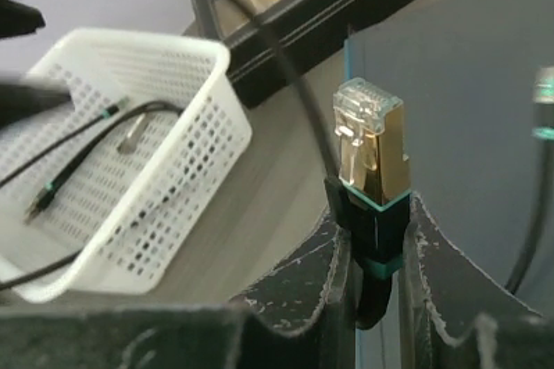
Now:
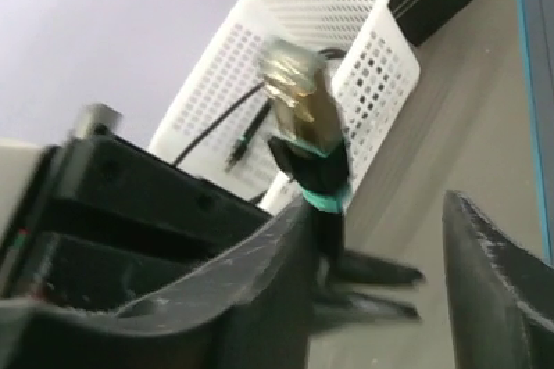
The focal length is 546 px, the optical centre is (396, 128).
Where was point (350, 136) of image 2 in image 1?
[175, 196]
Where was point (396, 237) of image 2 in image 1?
[216, 299]
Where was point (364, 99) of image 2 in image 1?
[194, 160]
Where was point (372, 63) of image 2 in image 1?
[205, 125]
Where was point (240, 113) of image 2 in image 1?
[50, 159]
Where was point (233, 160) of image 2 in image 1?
[36, 210]
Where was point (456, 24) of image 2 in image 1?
[290, 92]
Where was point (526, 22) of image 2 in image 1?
hidden
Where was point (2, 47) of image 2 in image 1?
out of view
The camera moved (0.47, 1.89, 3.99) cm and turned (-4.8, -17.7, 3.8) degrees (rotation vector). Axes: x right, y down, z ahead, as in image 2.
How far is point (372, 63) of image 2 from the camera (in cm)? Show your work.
Same point in image 1: (205, 125)
Lens distortion: small
With the camera's turn undone = (205, 125) rotated by (4.8, 17.7, -3.8) degrees = (379, 87)
Parallax in y = 87 - 63 = 24 px
Pixels from centre = 87 - 128 = -41 px
Depth = (focal length * move down - pixels from centre * move ahead) / parallax = (546 * 1.89 - (-41) * 3.99) / 24 = (1031.94 - (-163.59)) / 24 = 1195.53 / 24 = 49.8 cm
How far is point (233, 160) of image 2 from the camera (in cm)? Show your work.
Same point in image 1: (36, 210)
Lens distortion: too large to triangulate
Estimated depth: about 70.3 cm
